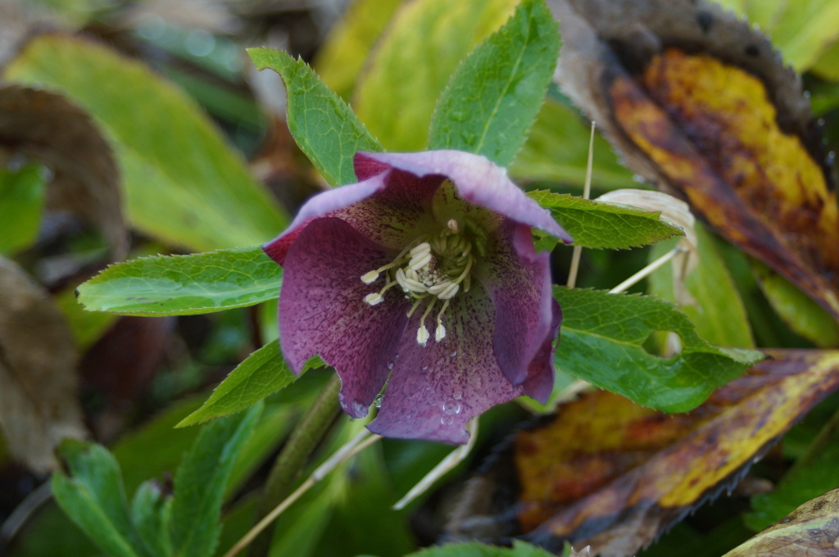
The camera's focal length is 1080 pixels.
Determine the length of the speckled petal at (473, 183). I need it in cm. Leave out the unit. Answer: 4.0
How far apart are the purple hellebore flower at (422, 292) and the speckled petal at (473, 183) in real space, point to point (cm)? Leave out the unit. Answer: 4.1
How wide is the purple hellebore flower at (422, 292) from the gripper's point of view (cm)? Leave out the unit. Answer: 5.8
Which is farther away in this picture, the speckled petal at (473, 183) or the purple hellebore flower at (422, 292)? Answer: purple hellebore flower
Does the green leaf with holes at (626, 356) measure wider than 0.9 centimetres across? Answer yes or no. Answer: Yes
